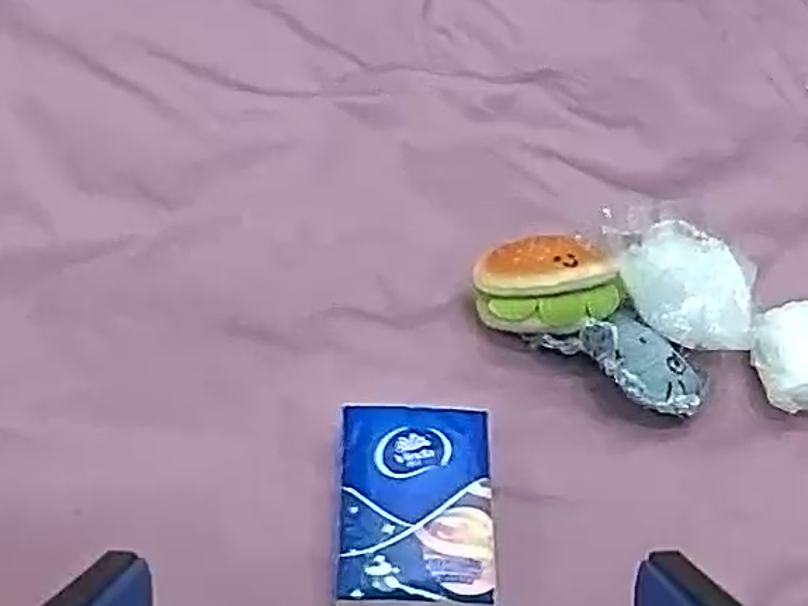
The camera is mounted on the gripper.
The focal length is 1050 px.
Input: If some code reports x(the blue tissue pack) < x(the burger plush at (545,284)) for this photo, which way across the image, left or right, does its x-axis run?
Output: right
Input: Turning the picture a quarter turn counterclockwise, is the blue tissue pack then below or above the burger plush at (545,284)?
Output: below
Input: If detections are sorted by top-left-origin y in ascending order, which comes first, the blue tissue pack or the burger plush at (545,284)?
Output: the burger plush
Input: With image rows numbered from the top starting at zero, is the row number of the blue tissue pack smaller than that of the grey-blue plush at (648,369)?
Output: no
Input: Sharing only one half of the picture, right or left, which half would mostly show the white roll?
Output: right
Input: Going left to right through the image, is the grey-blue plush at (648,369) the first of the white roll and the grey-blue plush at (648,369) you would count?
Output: yes
